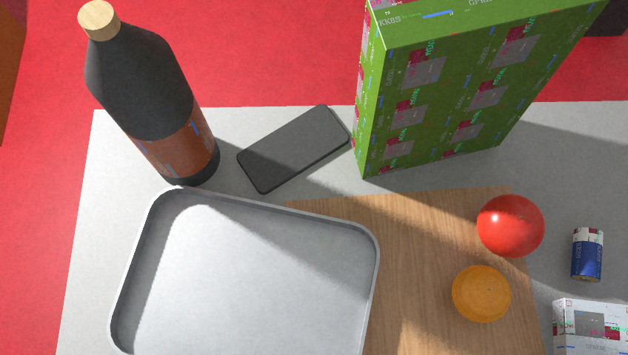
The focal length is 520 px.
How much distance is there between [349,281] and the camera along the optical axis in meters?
0.656

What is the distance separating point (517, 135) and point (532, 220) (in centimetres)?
16.1

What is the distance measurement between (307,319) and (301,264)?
0.223ft

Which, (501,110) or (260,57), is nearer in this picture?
(501,110)

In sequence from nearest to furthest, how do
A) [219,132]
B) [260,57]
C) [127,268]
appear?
[127,268] < [219,132] < [260,57]

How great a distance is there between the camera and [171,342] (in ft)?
2.086

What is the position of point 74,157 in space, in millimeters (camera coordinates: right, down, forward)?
(-711, -58, 1553)

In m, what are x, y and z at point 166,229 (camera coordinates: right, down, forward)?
(-0.194, 0.068, 0.685)

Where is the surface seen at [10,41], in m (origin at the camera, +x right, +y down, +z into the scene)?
(-0.942, -0.422, 1.625)

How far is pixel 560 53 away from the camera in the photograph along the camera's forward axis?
0.505 metres

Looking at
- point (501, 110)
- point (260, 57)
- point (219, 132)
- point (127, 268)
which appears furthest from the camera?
point (260, 57)

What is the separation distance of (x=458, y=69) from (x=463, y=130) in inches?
6.36

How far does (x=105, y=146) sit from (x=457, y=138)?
47.8cm

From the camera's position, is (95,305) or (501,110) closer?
(501,110)

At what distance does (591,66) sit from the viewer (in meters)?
1.621

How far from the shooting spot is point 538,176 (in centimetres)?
70.3

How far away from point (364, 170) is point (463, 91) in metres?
0.186

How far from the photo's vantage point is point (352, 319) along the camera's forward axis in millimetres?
640

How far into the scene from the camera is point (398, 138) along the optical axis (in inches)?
23.72

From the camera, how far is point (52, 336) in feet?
4.512

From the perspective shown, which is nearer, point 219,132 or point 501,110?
point 501,110

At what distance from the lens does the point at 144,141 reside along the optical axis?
22.31 inches

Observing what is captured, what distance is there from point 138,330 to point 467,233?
0.432 m
